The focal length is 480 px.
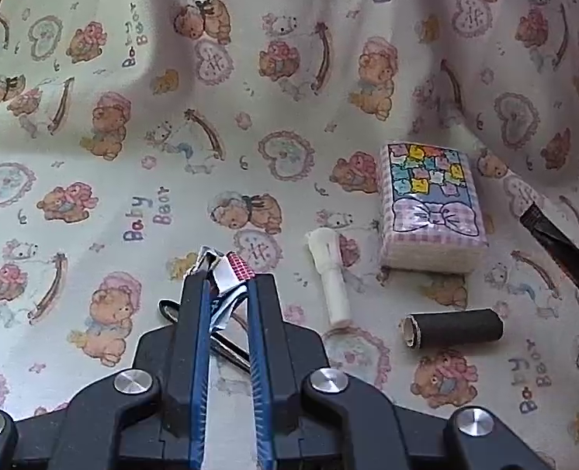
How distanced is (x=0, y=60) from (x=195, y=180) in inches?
7.46

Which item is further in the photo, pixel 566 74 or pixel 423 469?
pixel 566 74

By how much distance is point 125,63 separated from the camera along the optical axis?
10.27 inches

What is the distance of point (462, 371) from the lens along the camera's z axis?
0.683 feet

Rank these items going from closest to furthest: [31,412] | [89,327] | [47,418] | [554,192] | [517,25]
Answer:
[47,418], [31,412], [89,327], [517,25], [554,192]

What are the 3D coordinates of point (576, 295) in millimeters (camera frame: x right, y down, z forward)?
(167, 40, 240)

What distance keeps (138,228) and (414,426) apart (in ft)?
0.625

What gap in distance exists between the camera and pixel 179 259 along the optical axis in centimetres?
23.0

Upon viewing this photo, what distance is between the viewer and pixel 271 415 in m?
0.080

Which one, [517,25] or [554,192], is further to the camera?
[554,192]

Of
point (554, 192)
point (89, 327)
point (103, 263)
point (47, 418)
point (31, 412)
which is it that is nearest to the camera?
point (47, 418)

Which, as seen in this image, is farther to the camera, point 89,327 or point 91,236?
point 91,236

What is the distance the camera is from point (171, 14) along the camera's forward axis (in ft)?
0.828

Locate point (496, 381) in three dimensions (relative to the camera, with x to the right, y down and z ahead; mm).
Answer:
(99, 72, 206)

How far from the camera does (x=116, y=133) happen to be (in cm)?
27.4

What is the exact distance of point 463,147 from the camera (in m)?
0.274

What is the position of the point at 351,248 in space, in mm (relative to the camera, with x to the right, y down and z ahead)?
(32, 7, 248)

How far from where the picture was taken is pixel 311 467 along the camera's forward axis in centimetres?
7.5

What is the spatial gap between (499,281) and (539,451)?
3.81 inches

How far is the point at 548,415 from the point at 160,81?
278 mm

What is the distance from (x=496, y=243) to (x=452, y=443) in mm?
211

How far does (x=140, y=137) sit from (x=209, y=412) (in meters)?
0.173

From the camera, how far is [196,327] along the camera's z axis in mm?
99
